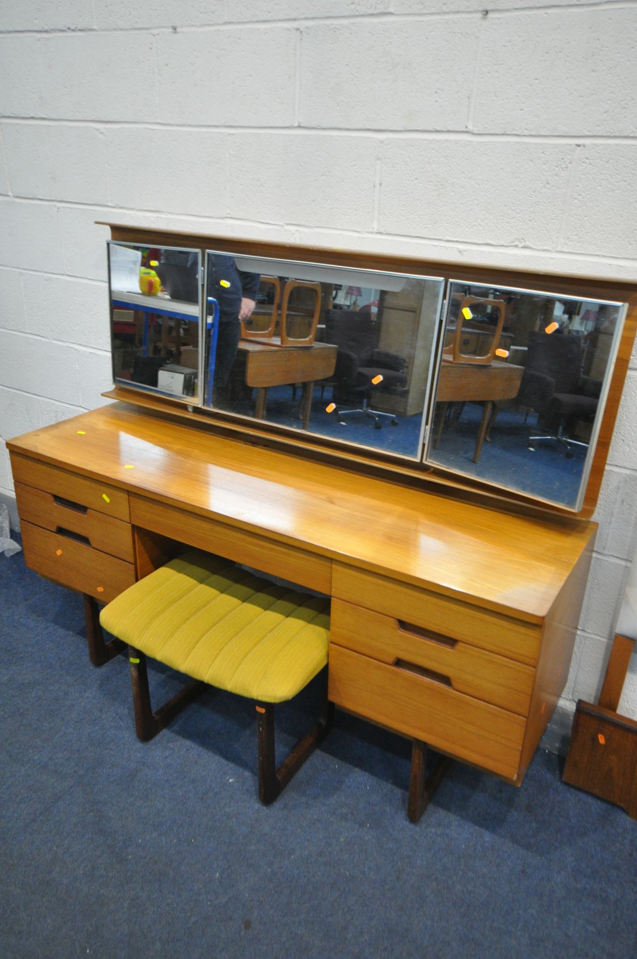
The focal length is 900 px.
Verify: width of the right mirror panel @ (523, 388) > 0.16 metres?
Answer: Yep.
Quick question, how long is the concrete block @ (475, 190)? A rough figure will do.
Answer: Approximately 0.4 metres.
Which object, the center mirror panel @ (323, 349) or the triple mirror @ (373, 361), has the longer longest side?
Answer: The triple mirror.
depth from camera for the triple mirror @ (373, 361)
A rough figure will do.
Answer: Approximately 2.1 metres.
